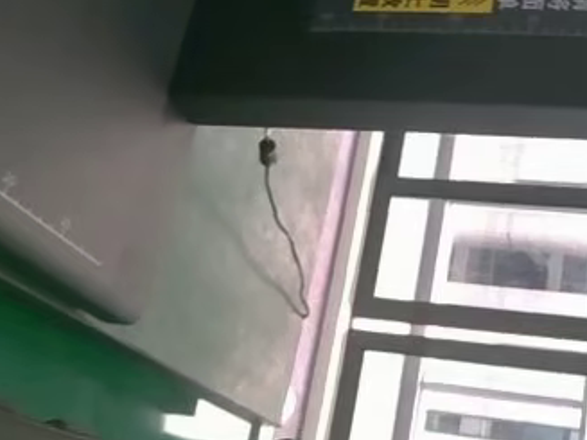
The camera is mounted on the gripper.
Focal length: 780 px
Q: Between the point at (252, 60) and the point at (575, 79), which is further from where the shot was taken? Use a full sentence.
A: Comparing the point at (252, 60) and the point at (575, 79), the more distant object is the point at (252, 60).
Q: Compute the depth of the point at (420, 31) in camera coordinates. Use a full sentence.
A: Seen from the camera, the point at (420, 31) lies at a depth of 47.3 centimeters.
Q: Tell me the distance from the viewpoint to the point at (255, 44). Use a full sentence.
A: The camera sees the point at (255, 44) at a depth of 50.6 centimeters.
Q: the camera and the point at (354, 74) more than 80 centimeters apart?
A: nope
